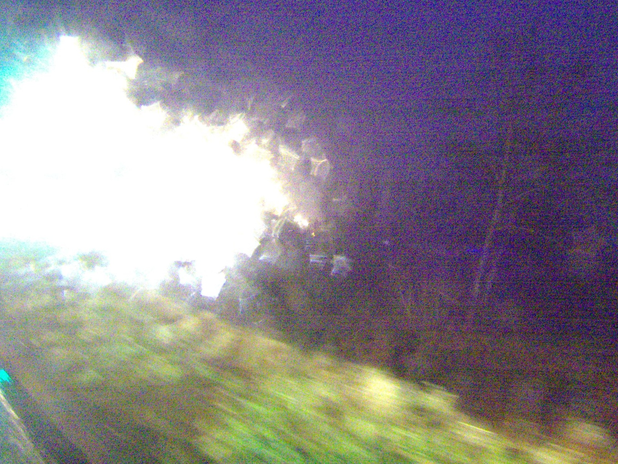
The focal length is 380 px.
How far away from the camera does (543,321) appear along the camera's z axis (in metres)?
23.5

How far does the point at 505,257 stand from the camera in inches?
996

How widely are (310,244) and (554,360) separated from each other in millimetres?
16777

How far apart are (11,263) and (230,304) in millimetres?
9664

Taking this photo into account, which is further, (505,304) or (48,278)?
(505,304)

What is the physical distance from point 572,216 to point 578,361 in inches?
365

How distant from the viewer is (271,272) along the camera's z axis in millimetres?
27430

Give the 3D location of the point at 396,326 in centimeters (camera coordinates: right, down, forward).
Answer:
(518, 538, 2228)

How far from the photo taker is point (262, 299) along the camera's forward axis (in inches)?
789

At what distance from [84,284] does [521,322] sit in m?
26.0

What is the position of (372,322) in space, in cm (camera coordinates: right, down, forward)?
(413, 565, 2444)

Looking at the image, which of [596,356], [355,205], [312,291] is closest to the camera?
[596,356]

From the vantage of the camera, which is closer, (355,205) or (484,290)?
(484,290)

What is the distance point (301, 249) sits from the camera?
2890cm

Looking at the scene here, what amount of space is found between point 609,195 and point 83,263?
23.2 metres

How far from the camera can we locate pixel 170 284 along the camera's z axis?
28.4ft

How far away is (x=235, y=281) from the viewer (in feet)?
62.6

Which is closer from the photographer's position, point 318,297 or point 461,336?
point 461,336

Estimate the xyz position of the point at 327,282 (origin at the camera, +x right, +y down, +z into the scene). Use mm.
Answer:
(1519, 3847, 30192)

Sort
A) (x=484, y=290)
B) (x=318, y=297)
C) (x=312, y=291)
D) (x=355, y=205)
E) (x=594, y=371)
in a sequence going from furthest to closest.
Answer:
(x=355, y=205) > (x=312, y=291) > (x=318, y=297) > (x=484, y=290) > (x=594, y=371)

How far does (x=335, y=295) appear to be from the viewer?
94.9 ft

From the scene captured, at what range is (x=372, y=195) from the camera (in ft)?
240

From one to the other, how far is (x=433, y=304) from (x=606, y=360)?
8953mm
